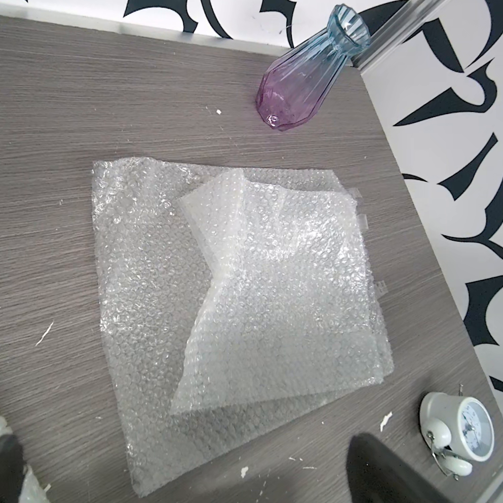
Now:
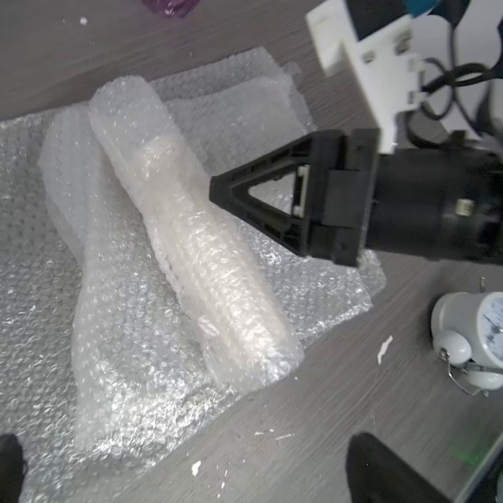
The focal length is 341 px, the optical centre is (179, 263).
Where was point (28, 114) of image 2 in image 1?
[178, 162]
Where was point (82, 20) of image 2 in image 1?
[218, 111]
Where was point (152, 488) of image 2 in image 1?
[211, 476]
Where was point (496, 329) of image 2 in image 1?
[469, 426]
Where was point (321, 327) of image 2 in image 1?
[346, 386]
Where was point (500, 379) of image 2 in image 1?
[469, 467]
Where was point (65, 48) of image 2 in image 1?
[204, 126]
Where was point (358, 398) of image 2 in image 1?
hidden
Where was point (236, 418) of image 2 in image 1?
[277, 440]
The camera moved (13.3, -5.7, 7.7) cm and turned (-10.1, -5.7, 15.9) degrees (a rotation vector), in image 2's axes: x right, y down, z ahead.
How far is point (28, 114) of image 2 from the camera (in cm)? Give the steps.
In image 1: (178, 162)
Lens distortion: small, but non-square pixels can throw off triangulation
Estimated depth ≈ 31.6 cm
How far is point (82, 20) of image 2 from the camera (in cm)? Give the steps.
In image 1: (218, 111)
Lens distortion: small, but non-square pixels can throw off triangulation
Estimated depth ≈ 35.4 cm
